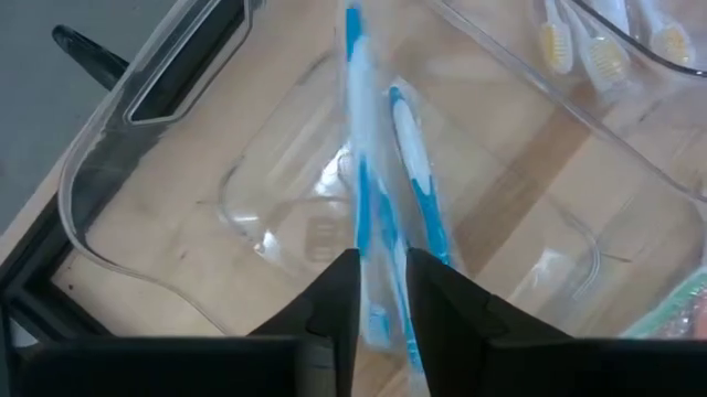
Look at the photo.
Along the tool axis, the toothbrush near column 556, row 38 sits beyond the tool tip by 14.8 centimeters.
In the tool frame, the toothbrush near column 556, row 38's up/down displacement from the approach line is 7.6 centimeters up.
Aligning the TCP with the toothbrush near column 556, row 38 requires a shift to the right.
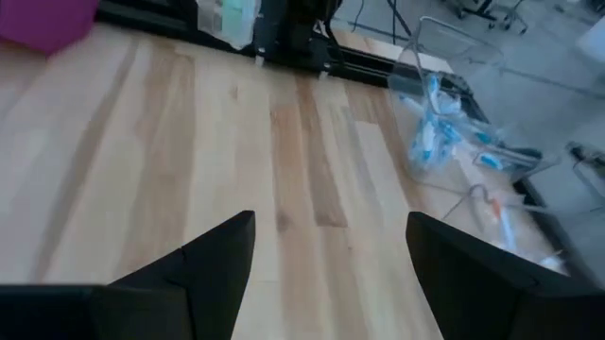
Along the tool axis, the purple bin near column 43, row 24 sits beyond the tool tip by 27.4 centimeters.
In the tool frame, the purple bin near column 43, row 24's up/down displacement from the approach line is 9.0 centimeters up.
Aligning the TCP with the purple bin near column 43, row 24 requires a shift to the left.
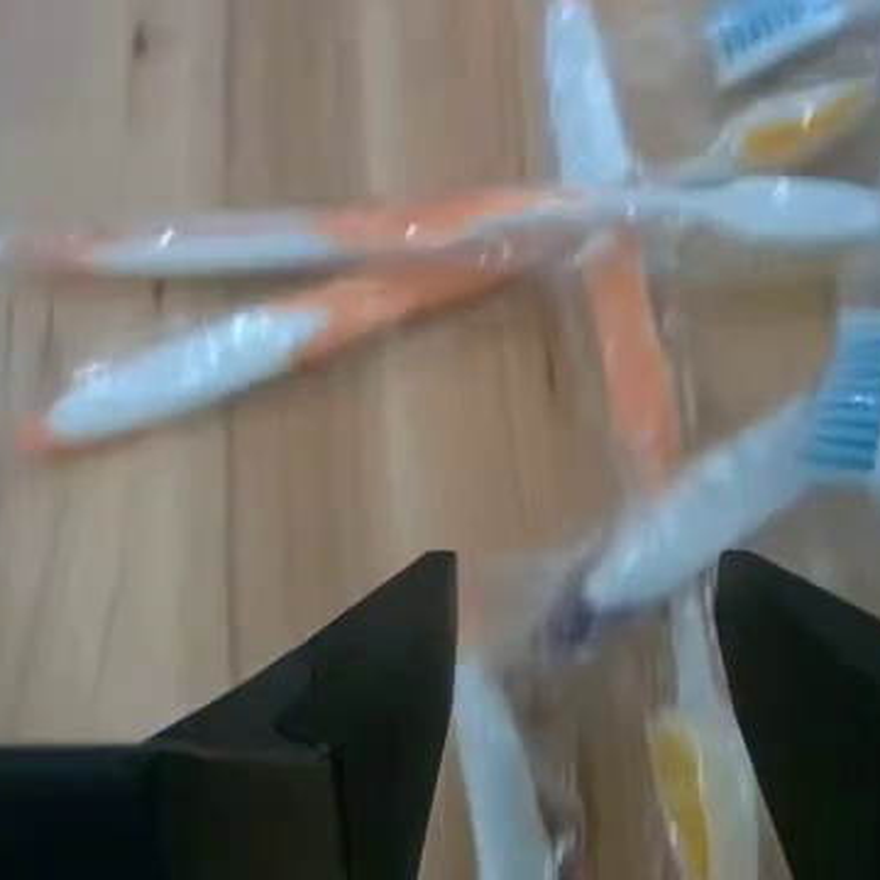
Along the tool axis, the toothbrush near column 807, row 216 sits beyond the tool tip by 4.7 centimeters.
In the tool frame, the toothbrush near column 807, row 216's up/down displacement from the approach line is 4.6 centimeters up.
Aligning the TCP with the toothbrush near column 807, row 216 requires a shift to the right.
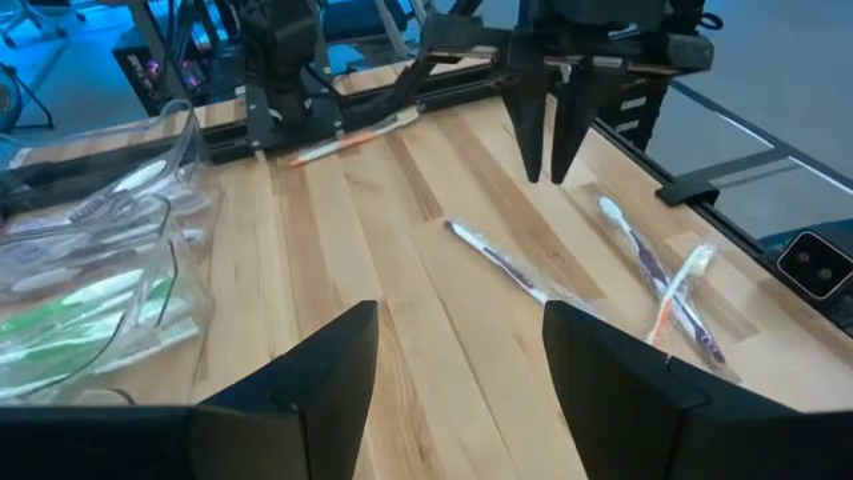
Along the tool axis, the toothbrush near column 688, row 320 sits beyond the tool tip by 20.1 centimeters.
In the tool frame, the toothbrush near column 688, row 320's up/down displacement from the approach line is 11.7 centimeters down.
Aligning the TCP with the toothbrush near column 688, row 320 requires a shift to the right.
